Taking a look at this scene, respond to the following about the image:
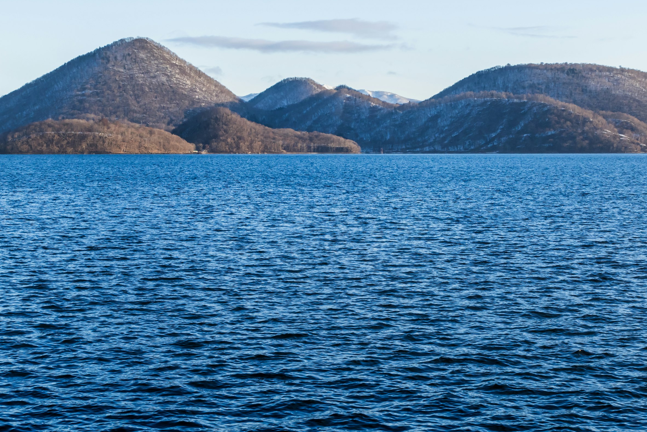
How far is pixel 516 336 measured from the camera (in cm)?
3929

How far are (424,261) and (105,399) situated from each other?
3748 centimetres

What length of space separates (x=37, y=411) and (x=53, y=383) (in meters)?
3.60

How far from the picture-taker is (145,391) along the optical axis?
104 feet

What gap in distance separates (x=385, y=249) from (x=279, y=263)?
1117cm

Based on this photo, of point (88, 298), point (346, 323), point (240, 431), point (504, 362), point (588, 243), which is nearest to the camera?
point (240, 431)

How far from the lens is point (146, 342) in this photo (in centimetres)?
3954

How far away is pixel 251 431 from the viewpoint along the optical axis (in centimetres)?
2707

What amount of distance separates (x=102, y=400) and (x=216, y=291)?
22299mm

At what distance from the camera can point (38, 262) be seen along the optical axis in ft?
221

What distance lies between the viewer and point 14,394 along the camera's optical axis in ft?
104

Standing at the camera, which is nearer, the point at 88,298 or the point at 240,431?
the point at 240,431

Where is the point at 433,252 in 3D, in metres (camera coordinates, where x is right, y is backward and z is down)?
(9.04, -69.82, 3.03)

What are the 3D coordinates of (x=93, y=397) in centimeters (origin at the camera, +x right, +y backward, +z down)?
(-823, -3111, 652)

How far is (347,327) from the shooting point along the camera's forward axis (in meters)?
42.0

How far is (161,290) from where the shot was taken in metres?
53.9

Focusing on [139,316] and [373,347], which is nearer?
[373,347]

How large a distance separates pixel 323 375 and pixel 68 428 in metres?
9.89

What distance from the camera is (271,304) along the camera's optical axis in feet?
159

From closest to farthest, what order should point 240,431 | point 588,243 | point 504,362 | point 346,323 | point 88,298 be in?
point 240,431 < point 504,362 < point 346,323 < point 88,298 < point 588,243

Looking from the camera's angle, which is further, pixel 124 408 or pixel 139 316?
pixel 139 316

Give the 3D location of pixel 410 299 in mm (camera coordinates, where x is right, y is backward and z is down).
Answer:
(5081, -49267, 4821)

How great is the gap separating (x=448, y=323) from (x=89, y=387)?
18.0 meters
